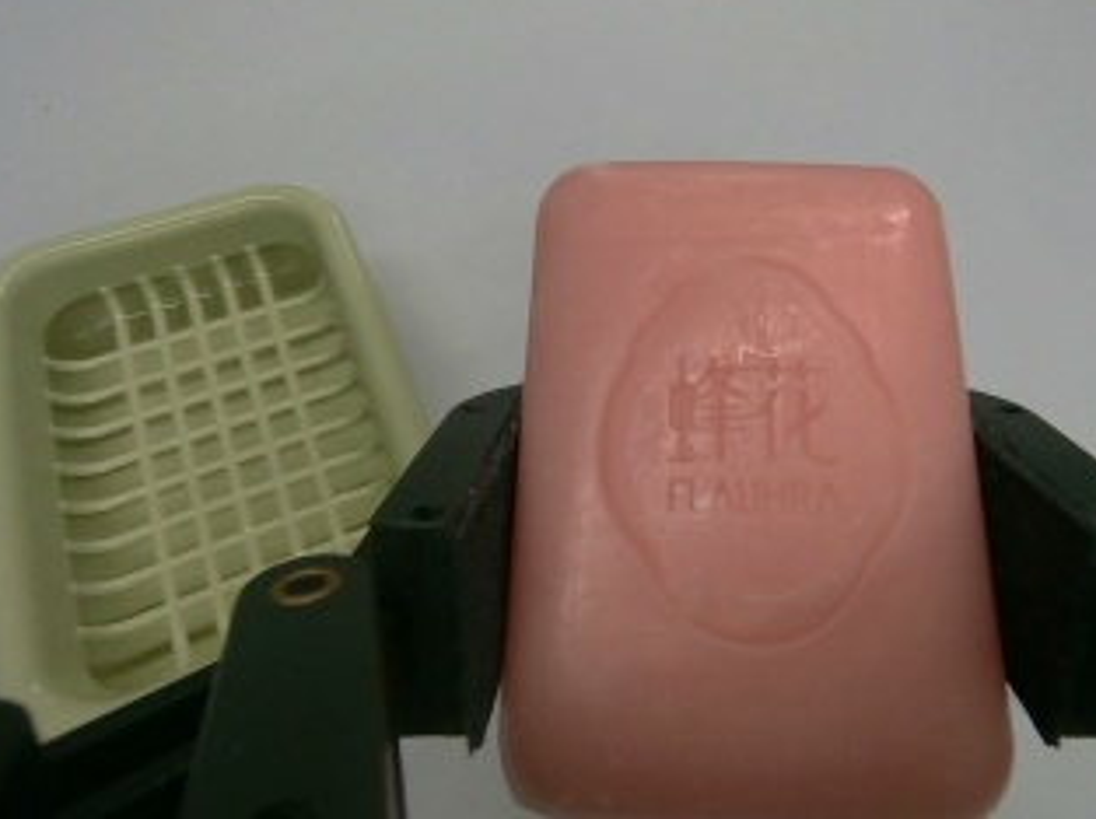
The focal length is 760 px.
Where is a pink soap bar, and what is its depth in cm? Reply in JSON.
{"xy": [758, 656], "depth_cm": 7.4}
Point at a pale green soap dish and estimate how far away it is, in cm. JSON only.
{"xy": [201, 421], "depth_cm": 18.1}
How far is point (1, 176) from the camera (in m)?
0.228
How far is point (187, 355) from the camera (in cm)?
18.8
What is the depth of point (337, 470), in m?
0.178
